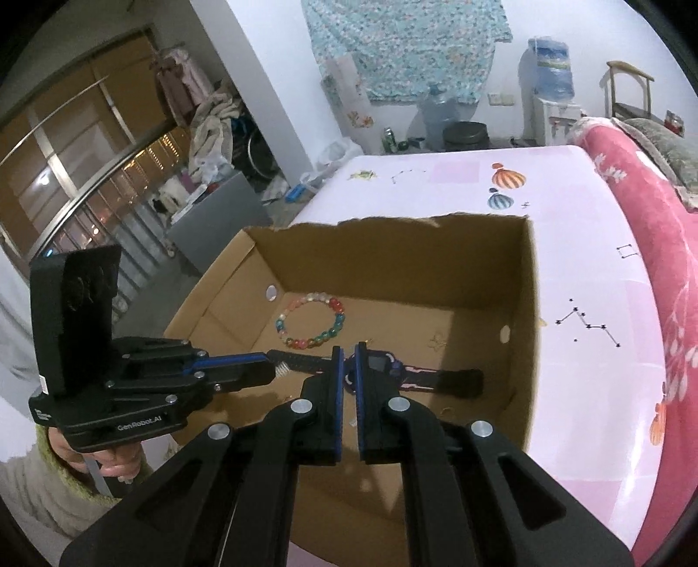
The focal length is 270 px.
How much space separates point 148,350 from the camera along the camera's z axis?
151mm

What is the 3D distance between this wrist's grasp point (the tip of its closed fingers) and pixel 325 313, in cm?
18.5

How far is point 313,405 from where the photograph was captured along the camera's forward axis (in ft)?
0.250

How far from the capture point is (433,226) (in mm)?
192

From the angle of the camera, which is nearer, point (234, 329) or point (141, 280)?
point (234, 329)

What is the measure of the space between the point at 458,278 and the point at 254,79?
1.676 meters

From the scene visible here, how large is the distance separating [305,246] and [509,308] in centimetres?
21.1

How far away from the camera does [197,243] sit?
1.315 meters

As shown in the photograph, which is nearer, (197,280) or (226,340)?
(226,340)

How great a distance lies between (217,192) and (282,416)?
1.472m

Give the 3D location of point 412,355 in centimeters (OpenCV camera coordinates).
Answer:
(6.1, 6.3, 23.9)

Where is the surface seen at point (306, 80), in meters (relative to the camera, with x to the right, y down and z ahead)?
(-0.265, -1.383, 1.384)

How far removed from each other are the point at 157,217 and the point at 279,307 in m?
2.346

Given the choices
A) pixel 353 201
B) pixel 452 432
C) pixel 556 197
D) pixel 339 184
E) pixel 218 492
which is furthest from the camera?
pixel 339 184

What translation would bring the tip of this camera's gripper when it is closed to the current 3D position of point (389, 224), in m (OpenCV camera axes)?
(0.033, -0.088, 0.080)

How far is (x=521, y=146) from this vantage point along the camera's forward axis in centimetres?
127.1

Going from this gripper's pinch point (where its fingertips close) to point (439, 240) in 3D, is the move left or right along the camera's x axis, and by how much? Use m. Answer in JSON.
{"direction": "right", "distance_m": 0.072}

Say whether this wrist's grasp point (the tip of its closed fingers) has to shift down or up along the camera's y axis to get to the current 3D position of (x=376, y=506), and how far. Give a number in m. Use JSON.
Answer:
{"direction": "down", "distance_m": 0.134}

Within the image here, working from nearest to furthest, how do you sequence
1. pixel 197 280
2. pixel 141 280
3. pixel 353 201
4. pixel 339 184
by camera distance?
pixel 353 201 < pixel 339 184 < pixel 197 280 < pixel 141 280

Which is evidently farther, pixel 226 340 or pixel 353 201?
pixel 353 201

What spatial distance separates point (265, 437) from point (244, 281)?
26.7 cm

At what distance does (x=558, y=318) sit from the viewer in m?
0.197

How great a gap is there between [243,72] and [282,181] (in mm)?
873

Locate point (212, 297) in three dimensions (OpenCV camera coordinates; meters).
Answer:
(-0.146, 0.010, 0.268)

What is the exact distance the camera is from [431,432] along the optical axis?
6.5cm

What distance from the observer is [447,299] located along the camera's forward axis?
24.8cm

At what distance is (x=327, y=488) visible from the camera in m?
0.179
